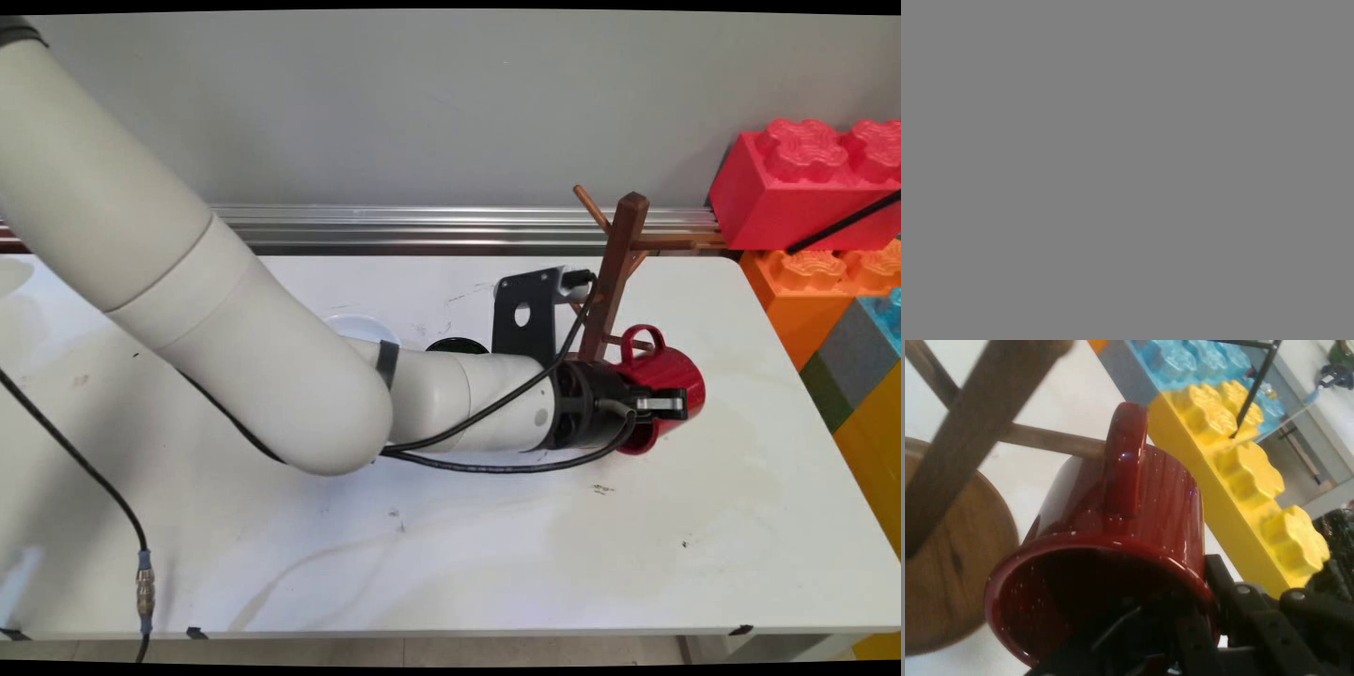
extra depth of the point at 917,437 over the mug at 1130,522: 18.4cm
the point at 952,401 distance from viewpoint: 17.7cm
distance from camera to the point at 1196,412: 78.5cm
